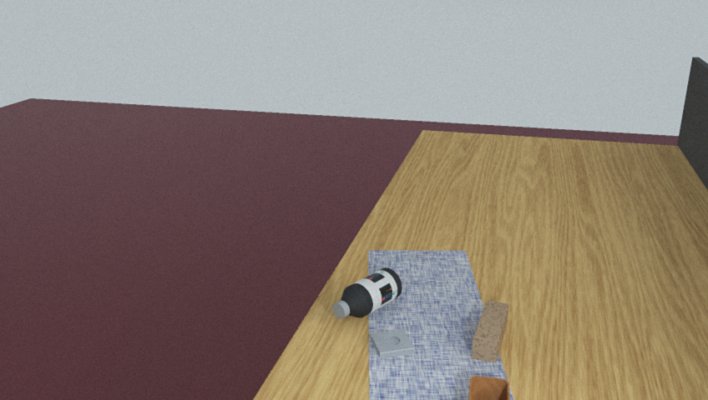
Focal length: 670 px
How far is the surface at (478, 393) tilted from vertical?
0°
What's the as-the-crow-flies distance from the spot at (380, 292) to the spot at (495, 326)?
9 inches
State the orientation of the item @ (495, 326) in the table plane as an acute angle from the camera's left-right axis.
70°
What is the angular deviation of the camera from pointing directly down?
69°
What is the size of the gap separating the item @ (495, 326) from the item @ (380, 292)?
6 inches
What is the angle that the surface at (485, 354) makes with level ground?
90°
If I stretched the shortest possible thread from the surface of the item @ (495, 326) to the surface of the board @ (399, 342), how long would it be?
4 inches
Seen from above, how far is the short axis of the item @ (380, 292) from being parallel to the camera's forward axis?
48°
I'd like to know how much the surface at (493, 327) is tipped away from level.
0°
